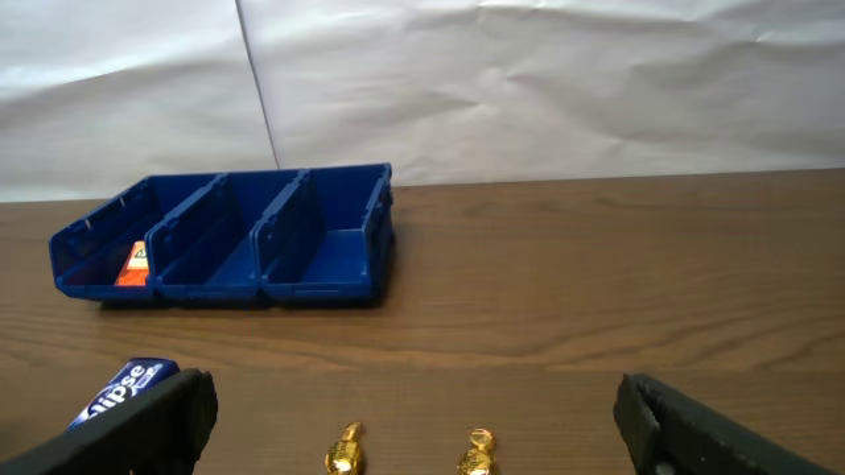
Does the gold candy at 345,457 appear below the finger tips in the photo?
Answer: yes
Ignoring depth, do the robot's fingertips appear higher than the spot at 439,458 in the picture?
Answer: yes
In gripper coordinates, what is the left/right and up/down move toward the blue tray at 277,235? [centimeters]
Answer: 13.6 to the left, 10.9 down
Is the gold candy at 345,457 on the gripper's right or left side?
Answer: left
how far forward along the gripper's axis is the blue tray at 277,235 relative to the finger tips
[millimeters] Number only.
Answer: 276
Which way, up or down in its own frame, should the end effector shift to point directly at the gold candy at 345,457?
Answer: down
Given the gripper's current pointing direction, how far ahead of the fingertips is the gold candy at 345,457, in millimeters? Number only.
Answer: 89
